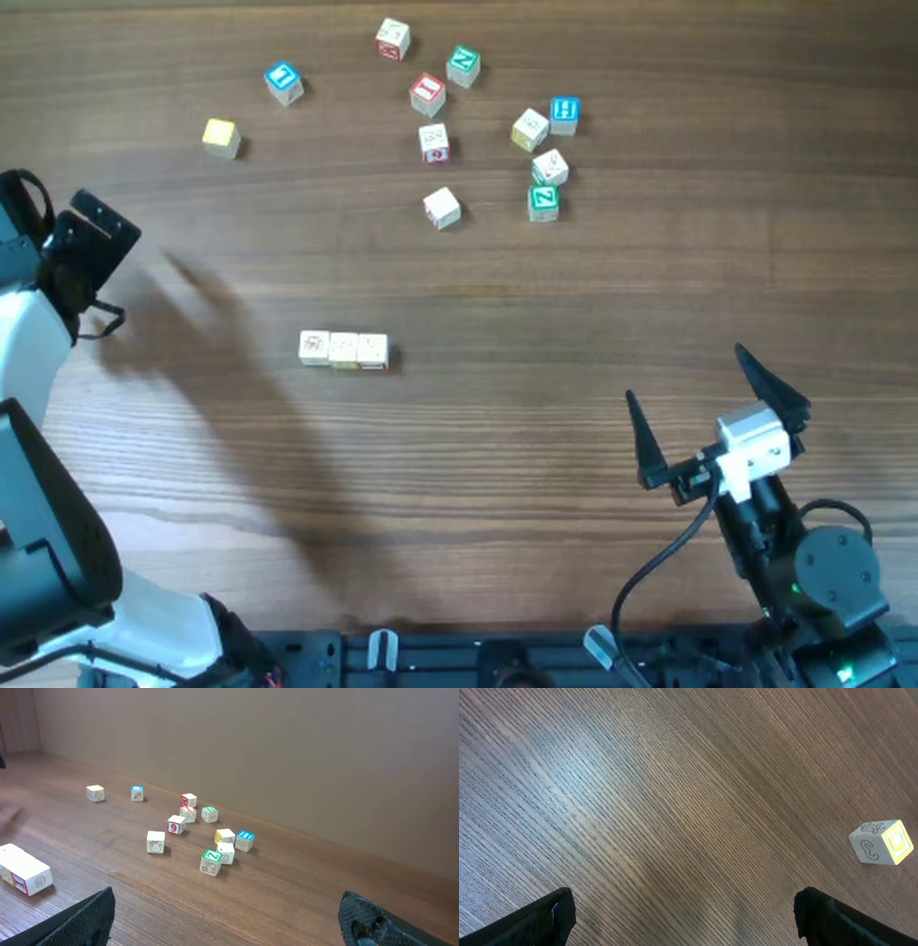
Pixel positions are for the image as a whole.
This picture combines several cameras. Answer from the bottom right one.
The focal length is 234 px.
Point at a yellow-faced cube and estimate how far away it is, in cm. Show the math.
Location: (881, 842)
Endpoints: (879, 822), (883, 864)
Size in the image = √((883 − 879)² + (864 − 822)²) = 42 px
Actual size ≈ 3.9 cm
Distance from the camera = focal length × actual size ÷ size in the image = 234 × 3.9 ÷ 42 = 21.7 cm
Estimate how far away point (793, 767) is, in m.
0.224
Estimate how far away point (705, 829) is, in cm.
18.8
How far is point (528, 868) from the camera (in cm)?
14.6
